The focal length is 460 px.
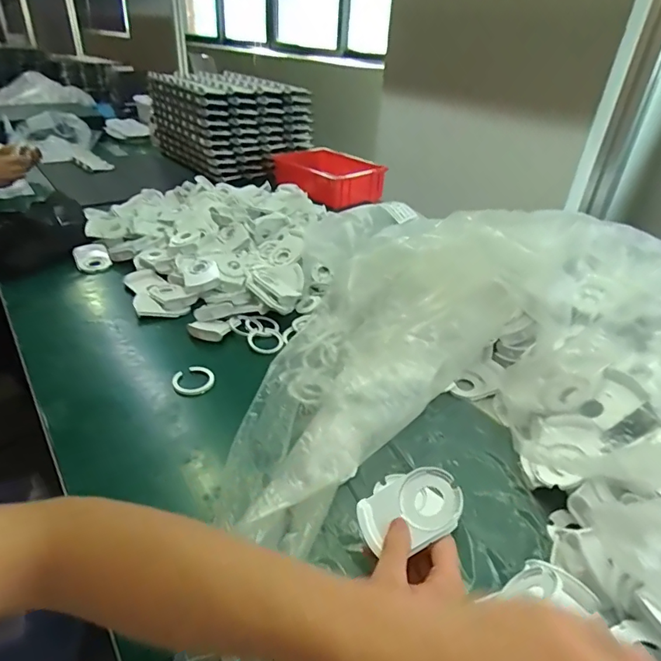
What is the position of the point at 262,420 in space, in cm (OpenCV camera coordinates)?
(-7.4, 9.8, 49.7)

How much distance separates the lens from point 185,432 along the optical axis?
1.710 ft

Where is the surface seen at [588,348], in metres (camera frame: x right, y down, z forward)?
(0.295, 0.021, 0.525)

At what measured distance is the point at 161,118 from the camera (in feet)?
5.002

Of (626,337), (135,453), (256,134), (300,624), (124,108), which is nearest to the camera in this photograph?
(300,624)

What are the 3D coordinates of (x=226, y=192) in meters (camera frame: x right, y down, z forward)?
(-0.254, -0.336, 1.120)

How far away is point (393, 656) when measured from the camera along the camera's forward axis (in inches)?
8.70

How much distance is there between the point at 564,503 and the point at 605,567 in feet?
0.224

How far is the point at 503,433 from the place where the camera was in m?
0.549

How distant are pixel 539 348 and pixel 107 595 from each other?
48.9 centimetres

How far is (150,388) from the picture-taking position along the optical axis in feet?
1.913

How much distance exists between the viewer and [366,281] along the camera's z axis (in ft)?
1.986

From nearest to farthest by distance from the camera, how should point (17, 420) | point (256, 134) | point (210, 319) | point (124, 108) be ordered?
1. point (210, 319)
2. point (256, 134)
3. point (17, 420)
4. point (124, 108)

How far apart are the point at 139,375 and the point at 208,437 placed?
0.554ft

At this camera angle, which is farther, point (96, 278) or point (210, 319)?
point (96, 278)

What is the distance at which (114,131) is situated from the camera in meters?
2.066

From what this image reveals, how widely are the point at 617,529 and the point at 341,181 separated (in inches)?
43.53

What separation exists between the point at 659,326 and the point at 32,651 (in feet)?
3.664

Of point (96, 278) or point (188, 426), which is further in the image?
point (96, 278)

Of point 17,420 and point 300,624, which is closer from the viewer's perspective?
point 300,624

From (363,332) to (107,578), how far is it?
39.6 cm

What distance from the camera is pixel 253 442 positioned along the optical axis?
1.593 feet

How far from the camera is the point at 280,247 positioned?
2.788 ft
